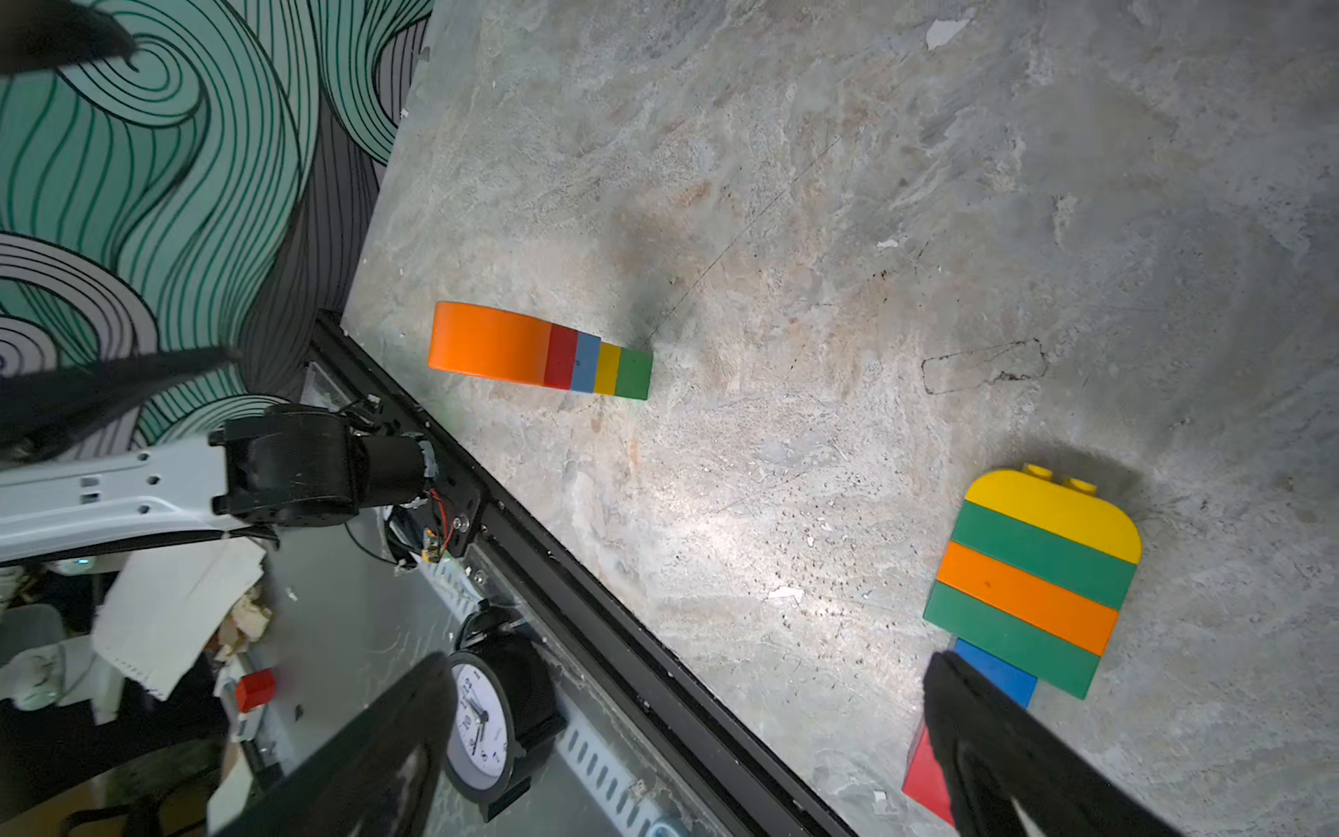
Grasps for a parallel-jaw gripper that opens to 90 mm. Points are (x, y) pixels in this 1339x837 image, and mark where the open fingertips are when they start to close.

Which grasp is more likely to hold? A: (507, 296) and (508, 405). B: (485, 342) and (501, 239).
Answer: A

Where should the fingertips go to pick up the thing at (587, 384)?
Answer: [[503, 402], [517, 296]]

